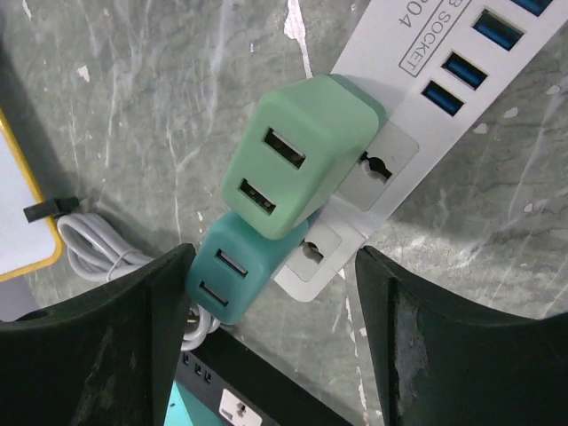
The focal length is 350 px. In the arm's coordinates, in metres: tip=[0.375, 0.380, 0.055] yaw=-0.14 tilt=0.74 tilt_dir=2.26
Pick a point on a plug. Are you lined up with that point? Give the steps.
Plug: at (235, 262)
Going straight down, the gripper lands at: (283, 249)
Error right in the picture ≈ 0.003 m
Error up in the picture ≈ 0.013 m (as if seen from straight overhead; perspective puts the point's pixel below the landing spot)
Picture right, in the arm's axes = (cos(yaw), sin(yaw)) = (cos(-0.14), sin(-0.14)) = (0.990, -0.140)
Picture up, in the arm's axes = (-sin(yaw), cos(yaw)) = (0.140, 0.990)
Move = error right * picture right + error up * picture up = 0.003 * (0.990, -0.140) + 0.013 * (0.140, 0.990) = (0.005, 0.012) m
Target = tip + move = (0.375, 0.380) + (0.005, 0.012) = (0.380, 0.392) m
Length of the move = sqrt(0.005^2 + 0.012^2) = 0.013 m
Lined up (within 0.02 m)? 0.013 < 0.02, so yes
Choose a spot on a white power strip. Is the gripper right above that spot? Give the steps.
White power strip: at (403, 43)
Going straight down, the gripper lands at: (283, 249)
Error right in the picture ≈ 0.037 m
Error up in the picture ≈ 0.080 m
Picture right, in the arm's axes = (cos(yaw), sin(yaw)) = (cos(-0.14), sin(-0.14)) = (0.990, -0.140)
Picture up, in the arm's axes = (-sin(yaw), cos(yaw)) = (0.140, 0.990)
Move = error right * picture right + error up * picture up = 0.037 * (0.990, -0.140) + 0.080 * (0.140, 0.990) = (0.048, 0.074) m
Target = tip + move = (0.375, 0.380) + (0.048, 0.074) = (0.423, 0.454) m
Length of the move = sqrt(0.048^2 + 0.074^2) = 0.088 m
Lined up (within 0.02 m)? 0.088 >= 0.02, so no
